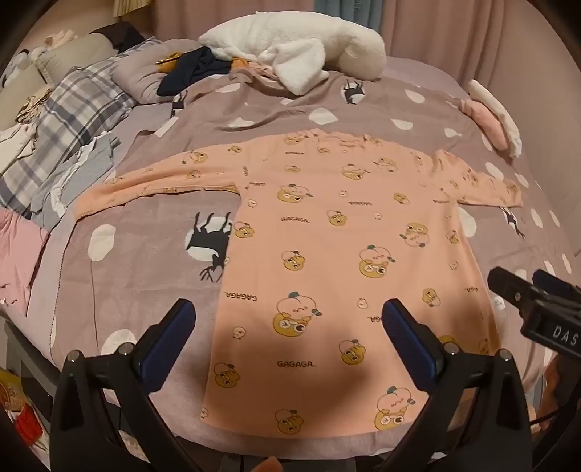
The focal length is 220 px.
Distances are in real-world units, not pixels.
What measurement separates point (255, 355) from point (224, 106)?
1.643 feet

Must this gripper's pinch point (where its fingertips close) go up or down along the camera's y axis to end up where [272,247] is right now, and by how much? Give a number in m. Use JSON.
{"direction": "up", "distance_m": 0.024}

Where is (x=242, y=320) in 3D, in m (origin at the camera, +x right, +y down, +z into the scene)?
(-0.047, 0.079, 0.200)

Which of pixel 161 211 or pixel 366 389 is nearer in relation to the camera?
pixel 366 389

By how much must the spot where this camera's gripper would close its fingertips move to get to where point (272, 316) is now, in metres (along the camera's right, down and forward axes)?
(-0.018, 0.040, 0.074)

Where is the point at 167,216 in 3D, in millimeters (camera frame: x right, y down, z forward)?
(-174, -30, 279)

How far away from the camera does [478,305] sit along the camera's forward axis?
0.20m

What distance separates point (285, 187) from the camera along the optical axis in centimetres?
30.3

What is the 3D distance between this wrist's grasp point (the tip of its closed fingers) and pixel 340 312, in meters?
0.10

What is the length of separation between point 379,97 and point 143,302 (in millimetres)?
673

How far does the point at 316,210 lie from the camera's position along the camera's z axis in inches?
11.00

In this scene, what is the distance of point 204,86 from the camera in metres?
0.47

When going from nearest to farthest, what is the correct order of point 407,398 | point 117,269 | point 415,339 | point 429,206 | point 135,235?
1. point 415,339
2. point 407,398
3. point 117,269
4. point 135,235
5. point 429,206

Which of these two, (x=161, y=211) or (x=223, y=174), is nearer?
(x=161, y=211)

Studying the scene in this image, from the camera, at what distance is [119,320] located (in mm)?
190

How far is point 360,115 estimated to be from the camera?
17.85 inches

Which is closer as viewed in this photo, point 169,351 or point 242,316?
point 169,351

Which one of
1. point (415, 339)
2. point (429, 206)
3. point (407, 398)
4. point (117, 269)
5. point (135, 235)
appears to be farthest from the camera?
point (429, 206)

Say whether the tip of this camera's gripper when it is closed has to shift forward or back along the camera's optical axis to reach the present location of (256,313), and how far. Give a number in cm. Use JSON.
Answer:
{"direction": "forward", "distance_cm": 7.5}

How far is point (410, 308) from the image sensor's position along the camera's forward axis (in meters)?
0.21

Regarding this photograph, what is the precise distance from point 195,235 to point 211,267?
0.172 feet

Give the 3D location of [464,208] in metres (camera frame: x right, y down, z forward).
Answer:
(0.304, -0.051, 0.305)

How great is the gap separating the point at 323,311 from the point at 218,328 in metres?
0.10

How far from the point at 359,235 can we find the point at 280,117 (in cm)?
33.0

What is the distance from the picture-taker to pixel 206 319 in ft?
0.67

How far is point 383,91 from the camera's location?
0.49 meters

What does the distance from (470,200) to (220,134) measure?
50.2 centimetres
